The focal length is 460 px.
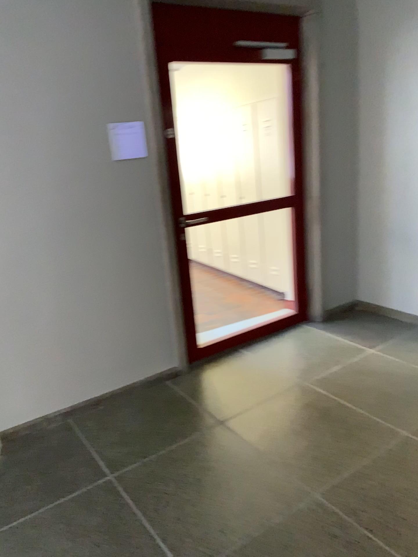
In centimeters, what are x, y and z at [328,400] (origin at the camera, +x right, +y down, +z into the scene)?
(72, 76, 276)

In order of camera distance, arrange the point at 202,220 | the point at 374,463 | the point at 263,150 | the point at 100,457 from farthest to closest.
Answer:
the point at 263,150
the point at 202,220
the point at 100,457
the point at 374,463

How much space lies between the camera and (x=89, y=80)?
2.59 m

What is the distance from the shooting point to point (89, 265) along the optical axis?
2.77 m

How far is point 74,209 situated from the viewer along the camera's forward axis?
8.74 ft

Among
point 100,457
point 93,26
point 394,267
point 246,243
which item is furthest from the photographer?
point 246,243

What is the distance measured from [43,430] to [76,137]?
170 cm

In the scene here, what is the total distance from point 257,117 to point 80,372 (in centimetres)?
286

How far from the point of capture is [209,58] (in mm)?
2955

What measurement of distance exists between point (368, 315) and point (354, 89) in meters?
1.86

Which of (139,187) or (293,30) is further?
(293,30)

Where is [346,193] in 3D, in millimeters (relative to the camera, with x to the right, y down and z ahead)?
(1159, -661, 3879)

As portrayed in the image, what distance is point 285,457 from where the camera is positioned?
230cm

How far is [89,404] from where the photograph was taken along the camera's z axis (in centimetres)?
288

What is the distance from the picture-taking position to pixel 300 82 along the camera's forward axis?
353 centimetres

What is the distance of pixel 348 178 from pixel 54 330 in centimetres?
261

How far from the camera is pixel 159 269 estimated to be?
303 cm

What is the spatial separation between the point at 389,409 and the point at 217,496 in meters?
1.14

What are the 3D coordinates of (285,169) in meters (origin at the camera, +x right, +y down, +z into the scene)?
(0.63, -0.84, 3.77)

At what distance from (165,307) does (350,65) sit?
2297 millimetres

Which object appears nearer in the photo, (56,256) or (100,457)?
(100,457)

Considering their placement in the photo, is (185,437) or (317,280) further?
(317,280)

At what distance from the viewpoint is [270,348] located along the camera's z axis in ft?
11.6
